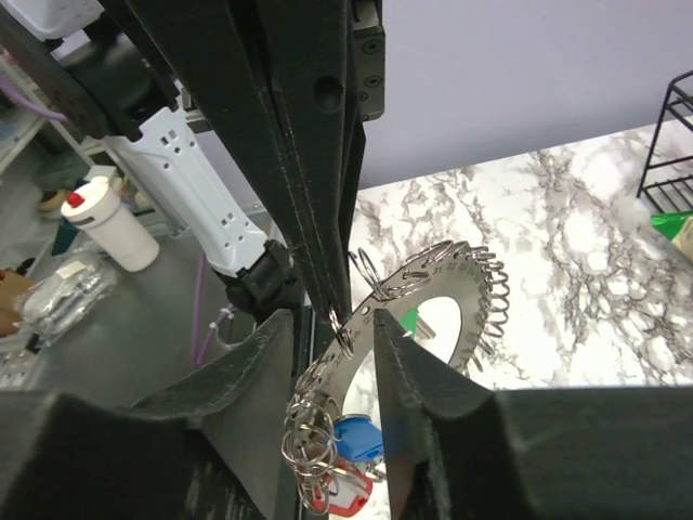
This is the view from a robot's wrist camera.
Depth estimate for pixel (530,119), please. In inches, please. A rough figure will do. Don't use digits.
twenty-eight inches
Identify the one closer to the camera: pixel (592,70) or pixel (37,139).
pixel (592,70)
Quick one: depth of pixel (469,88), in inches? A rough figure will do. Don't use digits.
twenty-six inches
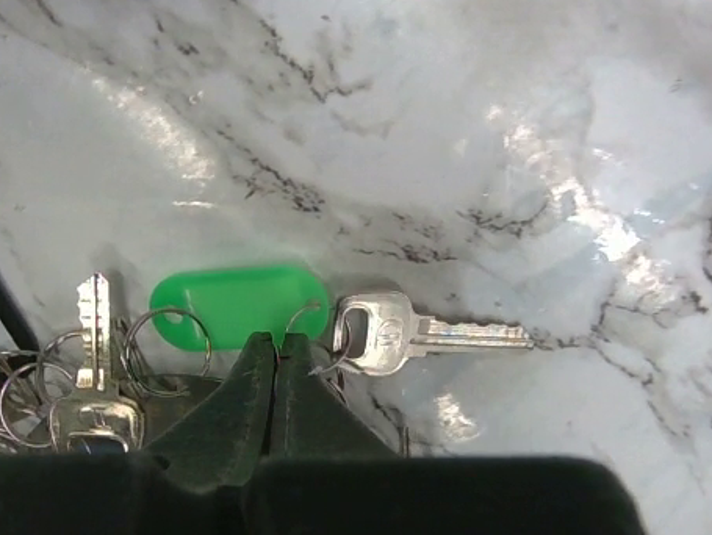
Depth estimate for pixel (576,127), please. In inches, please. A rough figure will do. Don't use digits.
six inches
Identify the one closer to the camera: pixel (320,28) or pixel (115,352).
pixel (320,28)
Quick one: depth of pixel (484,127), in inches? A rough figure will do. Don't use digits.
six inches
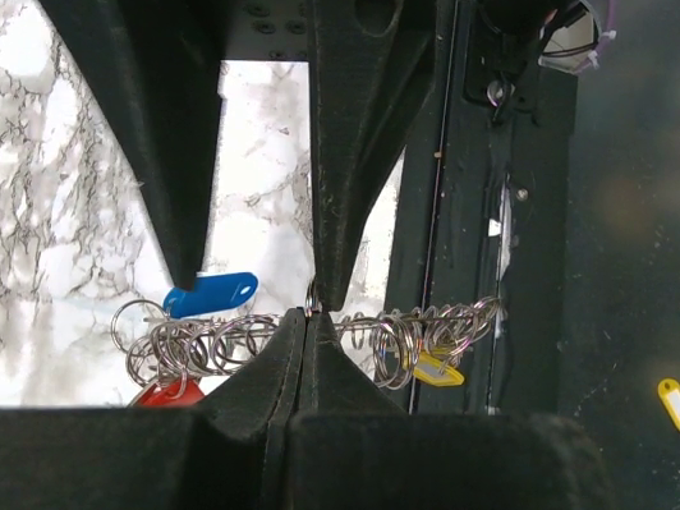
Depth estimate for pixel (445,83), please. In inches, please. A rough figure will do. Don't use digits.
nineteen inches
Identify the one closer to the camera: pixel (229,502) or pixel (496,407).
pixel (229,502)
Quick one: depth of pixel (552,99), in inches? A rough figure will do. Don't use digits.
nineteen inches
